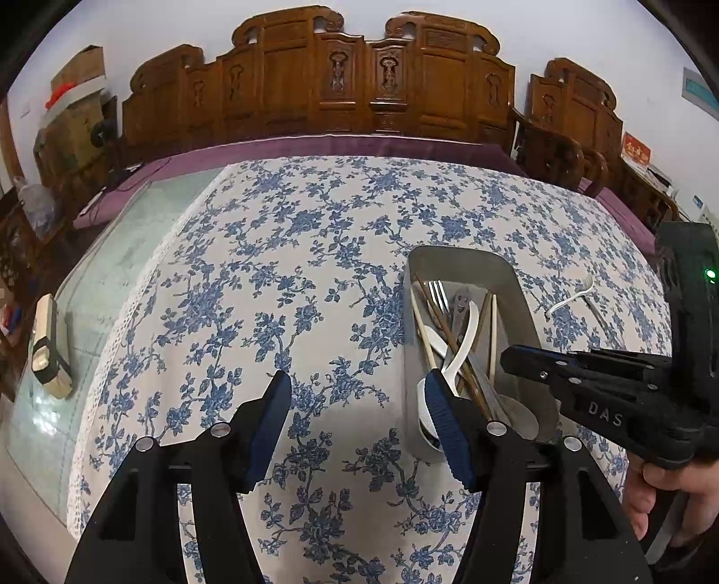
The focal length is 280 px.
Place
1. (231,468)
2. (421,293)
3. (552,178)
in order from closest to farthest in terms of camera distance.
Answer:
(231,468), (421,293), (552,178)

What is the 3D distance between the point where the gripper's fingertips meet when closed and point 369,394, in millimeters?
118

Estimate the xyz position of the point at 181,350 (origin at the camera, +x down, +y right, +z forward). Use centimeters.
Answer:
(4.9, -19.7, 25.8)

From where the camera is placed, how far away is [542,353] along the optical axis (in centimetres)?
15.7

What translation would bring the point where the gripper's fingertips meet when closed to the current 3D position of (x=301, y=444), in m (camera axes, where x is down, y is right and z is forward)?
(0.081, -0.048, 0.077)

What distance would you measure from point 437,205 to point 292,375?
1.191 ft

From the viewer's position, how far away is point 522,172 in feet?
2.831

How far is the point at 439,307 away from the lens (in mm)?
290

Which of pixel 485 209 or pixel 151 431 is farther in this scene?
pixel 485 209

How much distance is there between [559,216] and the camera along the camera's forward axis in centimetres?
46.2

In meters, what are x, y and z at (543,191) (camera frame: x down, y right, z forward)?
(-0.286, 0.461, 0.535)

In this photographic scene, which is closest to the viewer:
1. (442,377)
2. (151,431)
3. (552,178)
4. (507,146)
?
(442,377)

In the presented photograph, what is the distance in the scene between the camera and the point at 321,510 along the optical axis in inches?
6.79

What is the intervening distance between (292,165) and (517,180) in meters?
0.541

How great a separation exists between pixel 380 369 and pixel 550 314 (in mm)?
230

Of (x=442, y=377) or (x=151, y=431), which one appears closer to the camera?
(x=442, y=377)

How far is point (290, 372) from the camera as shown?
25.0 centimetres

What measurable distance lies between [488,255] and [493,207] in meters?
0.236

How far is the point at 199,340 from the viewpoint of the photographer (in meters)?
0.268

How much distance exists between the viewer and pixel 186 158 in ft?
3.198

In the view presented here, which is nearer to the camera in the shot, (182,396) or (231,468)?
(231,468)

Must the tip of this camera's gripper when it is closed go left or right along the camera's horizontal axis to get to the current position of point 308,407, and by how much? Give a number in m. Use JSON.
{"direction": "left", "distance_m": 0.044}

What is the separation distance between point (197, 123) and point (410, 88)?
103.3cm

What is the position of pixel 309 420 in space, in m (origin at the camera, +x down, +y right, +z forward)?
(0.099, -0.043, 0.222)

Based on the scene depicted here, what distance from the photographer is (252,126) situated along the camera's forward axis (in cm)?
101.7

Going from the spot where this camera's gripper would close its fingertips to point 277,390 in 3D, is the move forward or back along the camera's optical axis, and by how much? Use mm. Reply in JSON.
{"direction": "back", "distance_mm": 26}

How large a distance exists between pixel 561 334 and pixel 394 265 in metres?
0.236
